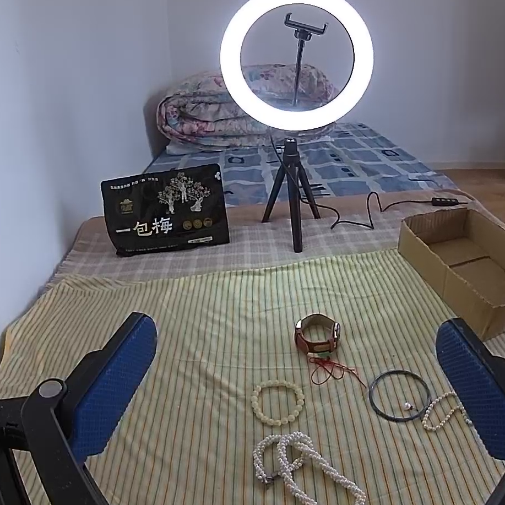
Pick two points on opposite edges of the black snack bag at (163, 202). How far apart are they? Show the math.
Physical span: about 14.6 cm
Edges: (160, 172), (169, 250)
Span in the image = sqrt((169 - 160)^2 + (250 - 172)^2) = 79 px
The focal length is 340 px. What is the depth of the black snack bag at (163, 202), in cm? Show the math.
Depth = focal length * physical span / span in the image = 340 * 14.6 / 79 = 62.8 cm
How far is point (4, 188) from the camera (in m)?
0.403
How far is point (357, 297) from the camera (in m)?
0.487
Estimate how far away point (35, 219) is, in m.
0.496
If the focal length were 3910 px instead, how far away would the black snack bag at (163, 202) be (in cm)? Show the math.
Depth = focal length * physical span / span in the image = 3910 * 14.6 / 79 = 722.6 cm
